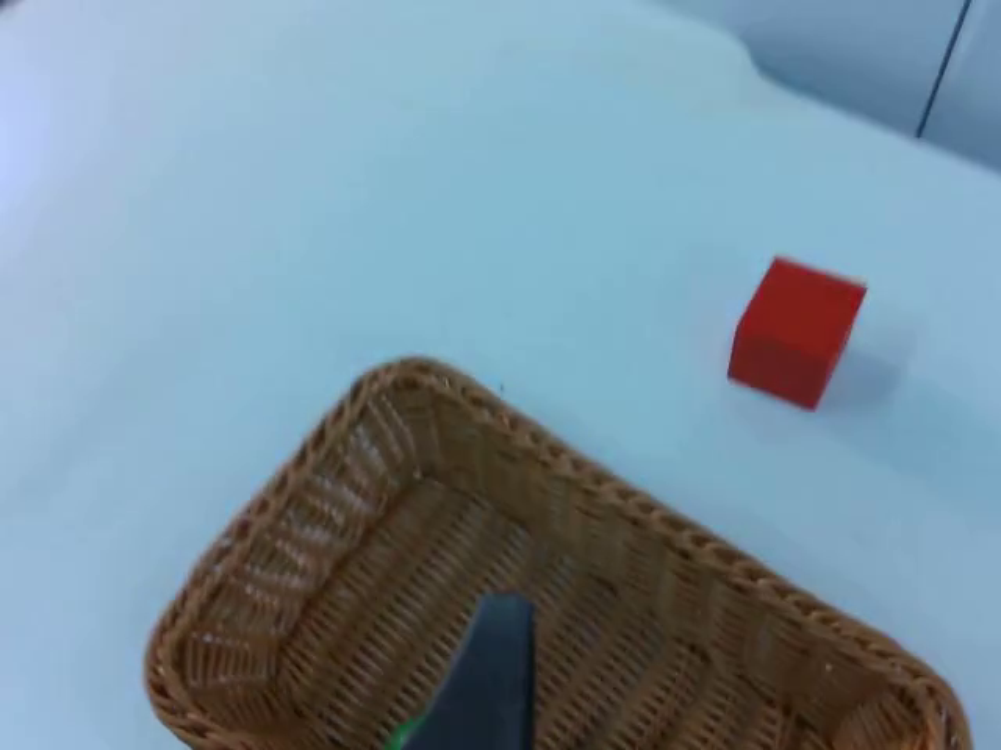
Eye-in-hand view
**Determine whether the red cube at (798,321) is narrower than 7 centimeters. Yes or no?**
Yes

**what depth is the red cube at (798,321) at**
Around 46.5 centimeters.

